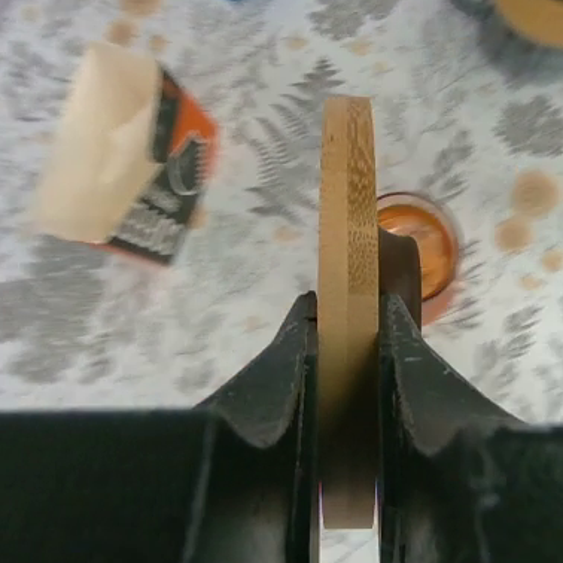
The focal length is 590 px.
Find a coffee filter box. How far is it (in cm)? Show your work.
Location: (131, 163)
Endpoints: (103, 245), (161, 67)
Span in pixels = √((161 − 103)² + (245 − 67)²) = 187 px
Real span ≈ 12.6 cm
Distance from the camera = focal length × real span ÷ span in pixels = 590 × 12.6 ÷ 187 = 39.8 cm
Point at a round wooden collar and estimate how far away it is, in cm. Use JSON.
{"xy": [551, 21], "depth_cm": 40.8}
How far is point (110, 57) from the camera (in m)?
0.40
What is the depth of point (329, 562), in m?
0.44
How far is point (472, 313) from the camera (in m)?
0.47
